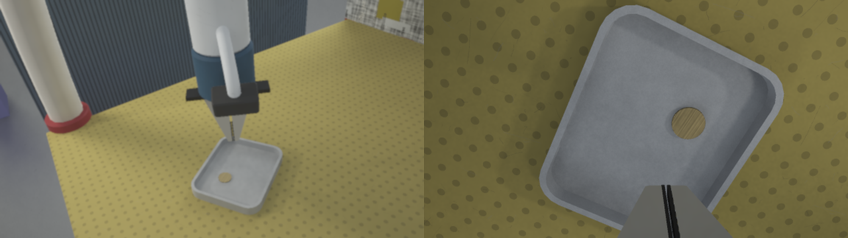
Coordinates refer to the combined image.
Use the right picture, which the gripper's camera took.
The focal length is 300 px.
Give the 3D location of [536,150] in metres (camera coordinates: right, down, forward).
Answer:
(-0.067, 0.022, 0.204)

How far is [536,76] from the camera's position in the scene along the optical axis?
0.614 feet

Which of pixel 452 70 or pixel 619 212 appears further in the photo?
pixel 619 212

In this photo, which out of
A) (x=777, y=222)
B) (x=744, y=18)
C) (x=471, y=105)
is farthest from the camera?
(x=777, y=222)

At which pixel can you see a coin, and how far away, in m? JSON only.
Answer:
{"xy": [688, 123], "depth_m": 0.188}

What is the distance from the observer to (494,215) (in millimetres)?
223

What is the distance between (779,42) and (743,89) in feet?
0.108

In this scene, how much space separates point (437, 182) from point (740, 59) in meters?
0.219

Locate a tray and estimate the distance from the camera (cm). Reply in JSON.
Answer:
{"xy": [641, 111], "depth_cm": 18.9}

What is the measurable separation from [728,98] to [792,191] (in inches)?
3.28

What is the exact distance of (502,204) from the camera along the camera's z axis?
8.63 inches

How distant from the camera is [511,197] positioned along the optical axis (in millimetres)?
217

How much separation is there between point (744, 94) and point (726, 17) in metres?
0.047

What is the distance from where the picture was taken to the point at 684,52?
17.6 centimetres

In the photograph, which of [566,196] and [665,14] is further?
[566,196]

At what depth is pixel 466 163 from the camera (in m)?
0.209

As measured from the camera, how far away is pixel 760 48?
0.177 m

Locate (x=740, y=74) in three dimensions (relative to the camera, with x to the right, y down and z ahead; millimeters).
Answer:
(62, -26, 179)

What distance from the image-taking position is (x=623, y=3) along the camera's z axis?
0.562 ft
